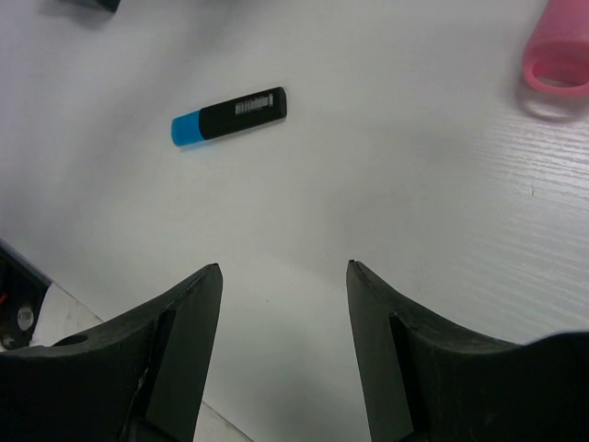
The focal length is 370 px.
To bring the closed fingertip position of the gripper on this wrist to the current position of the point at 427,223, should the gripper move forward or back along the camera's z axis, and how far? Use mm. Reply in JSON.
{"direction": "forward", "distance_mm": 67}

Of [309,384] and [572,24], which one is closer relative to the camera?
[572,24]

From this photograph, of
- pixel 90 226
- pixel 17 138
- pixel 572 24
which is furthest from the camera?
pixel 17 138

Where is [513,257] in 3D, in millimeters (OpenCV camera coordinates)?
(116, 18, 193)

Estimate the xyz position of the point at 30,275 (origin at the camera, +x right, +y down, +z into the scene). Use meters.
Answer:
(-0.297, 0.058, 0.403)

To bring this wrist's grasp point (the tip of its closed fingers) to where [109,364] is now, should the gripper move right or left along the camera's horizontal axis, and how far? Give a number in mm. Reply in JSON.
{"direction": "left", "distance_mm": 27}

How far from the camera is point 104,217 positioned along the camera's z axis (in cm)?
36.2

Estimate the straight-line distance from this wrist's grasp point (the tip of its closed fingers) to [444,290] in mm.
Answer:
109

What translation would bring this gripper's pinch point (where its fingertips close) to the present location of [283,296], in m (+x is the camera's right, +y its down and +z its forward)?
(-0.003, 0.032, 0.107)

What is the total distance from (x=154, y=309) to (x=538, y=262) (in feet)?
0.617

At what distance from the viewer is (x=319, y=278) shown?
0.804 ft

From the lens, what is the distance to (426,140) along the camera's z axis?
0.223 metres

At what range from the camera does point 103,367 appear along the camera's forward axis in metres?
0.059

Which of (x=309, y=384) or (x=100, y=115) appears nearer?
(x=309, y=384)

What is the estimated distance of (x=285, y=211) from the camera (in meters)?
0.264

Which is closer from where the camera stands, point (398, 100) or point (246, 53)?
point (398, 100)

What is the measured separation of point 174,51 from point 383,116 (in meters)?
0.223

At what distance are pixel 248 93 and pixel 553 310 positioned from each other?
9.90 inches

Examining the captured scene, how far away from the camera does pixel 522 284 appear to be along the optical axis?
7.47 inches

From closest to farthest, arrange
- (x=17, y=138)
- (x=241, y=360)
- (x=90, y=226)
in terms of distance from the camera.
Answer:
(x=241, y=360)
(x=90, y=226)
(x=17, y=138)

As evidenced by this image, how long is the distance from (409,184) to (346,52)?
0.108 metres

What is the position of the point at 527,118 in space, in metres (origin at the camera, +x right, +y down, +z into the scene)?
(0.128, -0.058, 0.198)

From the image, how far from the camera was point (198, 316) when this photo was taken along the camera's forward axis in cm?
11.4

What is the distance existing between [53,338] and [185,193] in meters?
0.220

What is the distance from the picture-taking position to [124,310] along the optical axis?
33.2 centimetres

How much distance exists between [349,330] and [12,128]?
519mm

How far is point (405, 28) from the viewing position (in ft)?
0.781
